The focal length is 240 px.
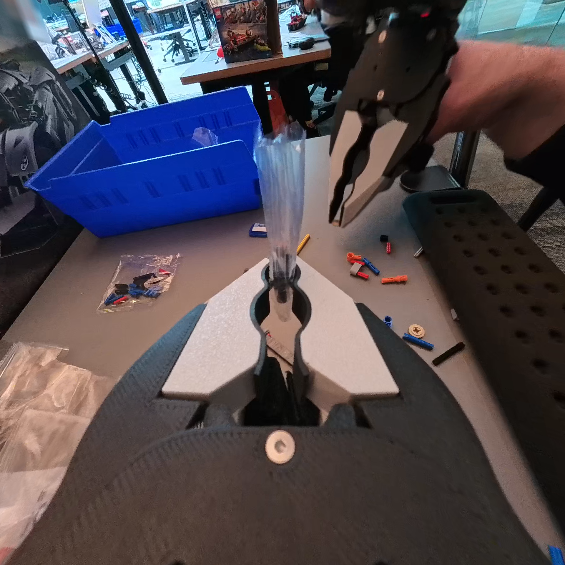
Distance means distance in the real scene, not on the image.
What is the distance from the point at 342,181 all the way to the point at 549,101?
17.4 centimetres

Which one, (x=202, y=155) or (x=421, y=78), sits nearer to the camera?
(x=421, y=78)

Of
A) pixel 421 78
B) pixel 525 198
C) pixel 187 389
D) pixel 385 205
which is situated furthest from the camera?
pixel 525 198

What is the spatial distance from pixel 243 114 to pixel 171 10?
5.779 meters

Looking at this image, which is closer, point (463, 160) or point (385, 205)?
point (385, 205)

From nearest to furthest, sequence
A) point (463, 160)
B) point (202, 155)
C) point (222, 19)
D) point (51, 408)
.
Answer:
point (51, 408) < point (202, 155) < point (463, 160) < point (222, 19)

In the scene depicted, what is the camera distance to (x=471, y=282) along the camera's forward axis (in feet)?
0.687

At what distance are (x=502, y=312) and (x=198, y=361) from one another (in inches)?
9.44

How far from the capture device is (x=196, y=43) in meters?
4.032

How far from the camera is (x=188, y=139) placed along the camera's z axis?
443mm

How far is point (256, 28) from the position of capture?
1094mm

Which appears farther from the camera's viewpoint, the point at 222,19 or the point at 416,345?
the point at 222,19

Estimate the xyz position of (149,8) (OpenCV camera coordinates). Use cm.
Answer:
(-216.8, -447.2, 387.6)

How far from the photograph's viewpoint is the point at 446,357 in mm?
194

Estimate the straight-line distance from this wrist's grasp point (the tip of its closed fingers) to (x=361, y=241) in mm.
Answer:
171

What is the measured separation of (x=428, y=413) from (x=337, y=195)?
0.740ft

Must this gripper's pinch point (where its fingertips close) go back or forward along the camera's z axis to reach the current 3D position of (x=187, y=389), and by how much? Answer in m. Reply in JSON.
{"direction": "back", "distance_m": 0.087}

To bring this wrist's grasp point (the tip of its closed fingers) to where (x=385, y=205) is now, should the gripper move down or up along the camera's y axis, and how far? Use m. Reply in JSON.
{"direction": "up", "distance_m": 0.089}

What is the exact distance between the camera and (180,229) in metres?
0.359

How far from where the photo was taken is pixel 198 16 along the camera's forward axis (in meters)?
4.041

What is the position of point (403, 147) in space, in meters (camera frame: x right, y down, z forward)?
(0.099, -0.110, 0.193)

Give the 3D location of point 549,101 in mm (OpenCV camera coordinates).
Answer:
(223, -151, 198)

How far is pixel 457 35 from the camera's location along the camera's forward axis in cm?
275.9

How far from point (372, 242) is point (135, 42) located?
4.486 ft

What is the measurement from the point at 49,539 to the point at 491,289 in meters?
0.281

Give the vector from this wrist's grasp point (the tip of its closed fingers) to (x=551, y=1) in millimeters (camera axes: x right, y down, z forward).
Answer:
(2836, -2951, 2349)

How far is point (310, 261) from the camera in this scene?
28.3cm
